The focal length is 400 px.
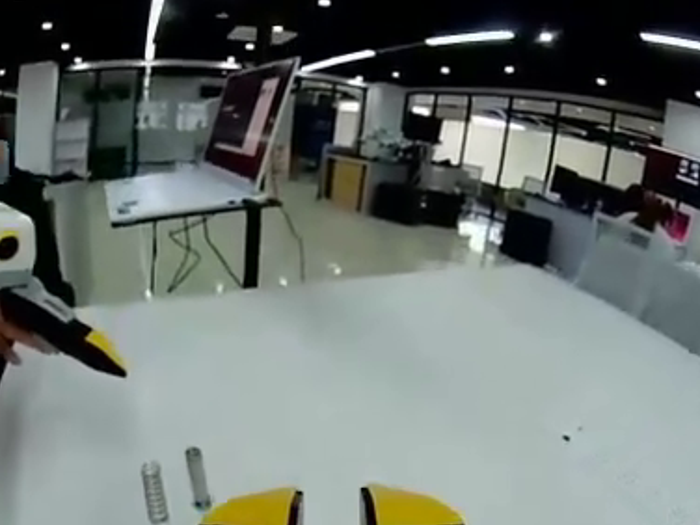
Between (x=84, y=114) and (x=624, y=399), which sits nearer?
(x=624, y=399)

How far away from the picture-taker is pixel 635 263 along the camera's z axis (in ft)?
2.967

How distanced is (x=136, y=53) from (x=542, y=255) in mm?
5794

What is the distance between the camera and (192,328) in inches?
20.09

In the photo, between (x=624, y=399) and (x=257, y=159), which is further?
(x=257, y=159)

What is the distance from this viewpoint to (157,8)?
3.607 m

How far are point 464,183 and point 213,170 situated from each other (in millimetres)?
4884

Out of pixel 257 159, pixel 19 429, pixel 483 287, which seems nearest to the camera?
pixel 19 429

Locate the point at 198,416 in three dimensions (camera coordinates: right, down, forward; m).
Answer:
(-0.149, 0.149, 0.345)

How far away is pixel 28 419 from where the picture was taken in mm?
277

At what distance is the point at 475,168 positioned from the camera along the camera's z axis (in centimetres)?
531.5

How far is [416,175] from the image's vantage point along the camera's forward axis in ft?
16.206

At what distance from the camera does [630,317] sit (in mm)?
827

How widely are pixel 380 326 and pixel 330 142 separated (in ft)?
16.866

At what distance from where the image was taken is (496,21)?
3714mm

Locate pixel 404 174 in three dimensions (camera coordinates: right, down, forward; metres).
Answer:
(0.708, -1.142, 4.957)

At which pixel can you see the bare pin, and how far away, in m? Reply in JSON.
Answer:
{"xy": [200, 477], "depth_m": 0.236}

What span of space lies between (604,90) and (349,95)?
357.6cm
